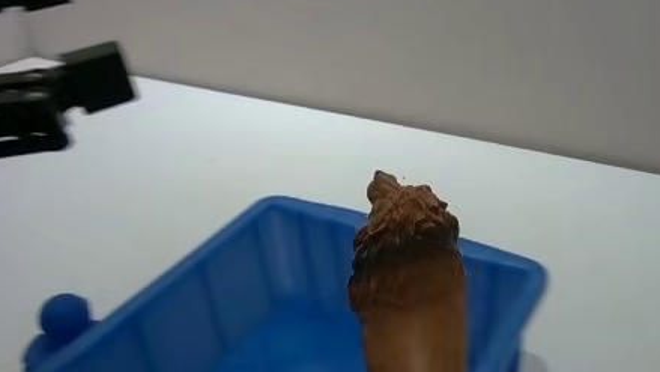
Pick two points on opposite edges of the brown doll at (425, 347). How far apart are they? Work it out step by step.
Real size ~ 2.8 cm
Edge pixels: (364, 347), (468, 347)
Size in the image = 468 - 364 = 104 px
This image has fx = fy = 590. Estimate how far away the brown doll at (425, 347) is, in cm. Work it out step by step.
Depth = focal length * real size / size in the image = 590 * 2.8 / 104 = 15.9 cm
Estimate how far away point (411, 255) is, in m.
0.161
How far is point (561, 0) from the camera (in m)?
0.468
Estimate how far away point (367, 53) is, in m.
0.574
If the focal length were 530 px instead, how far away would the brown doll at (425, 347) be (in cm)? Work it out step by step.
Depth = focal length * real size / size in the image = 530 * 2.8 / 104 = 14.3 cm
